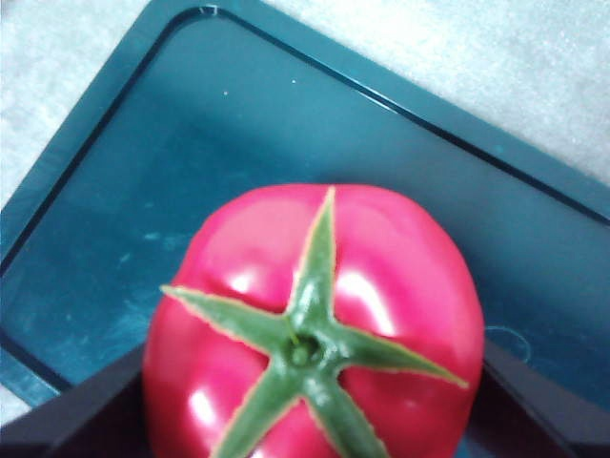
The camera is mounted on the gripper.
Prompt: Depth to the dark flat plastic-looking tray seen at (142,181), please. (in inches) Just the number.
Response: 5.9

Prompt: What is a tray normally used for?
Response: Holding or carrying items

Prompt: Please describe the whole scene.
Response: A shiny pinkish-red tomato with a star-shaped green top is in the foreground, above a dark teal tray. The tray has a raised rim and rests on a pale, speckled surface. Dark parts that look like the gripper show on either side of the tomato.

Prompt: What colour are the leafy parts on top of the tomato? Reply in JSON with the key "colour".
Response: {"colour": "green"}

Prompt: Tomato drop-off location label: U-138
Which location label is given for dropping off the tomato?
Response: The tomato's drop-off location label is U-138.

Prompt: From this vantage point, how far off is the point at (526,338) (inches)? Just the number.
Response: 5.2

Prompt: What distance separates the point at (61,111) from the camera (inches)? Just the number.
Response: 6.3

